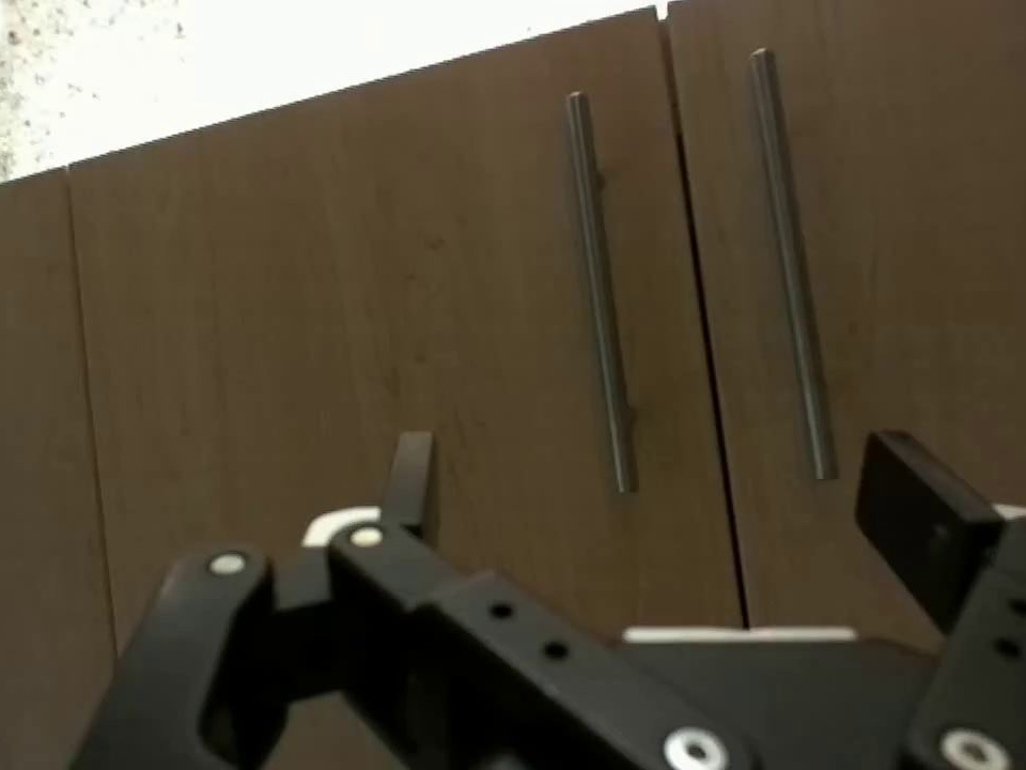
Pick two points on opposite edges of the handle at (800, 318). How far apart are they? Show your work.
Physical span ≈ 20.9 cm
Edge pixels: (759, 49), (825, 479)
Span in pixels = √((825 − 759)² + (479 − 49)²) = 435 px
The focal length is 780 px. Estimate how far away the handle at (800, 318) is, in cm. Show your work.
Depth = focal length × physical span ÷ span in pixels = 780 × 20.9 ÷ 435 = 37.5 cm
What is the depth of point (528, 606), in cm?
9.2
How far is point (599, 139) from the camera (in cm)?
41.4
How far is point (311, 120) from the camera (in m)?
0.473
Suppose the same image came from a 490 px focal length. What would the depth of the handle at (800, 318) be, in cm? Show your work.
Depth = focal length × physical span ÷ span in pixels = 490 × 20.9 ÷ 435 = 23.5 cm
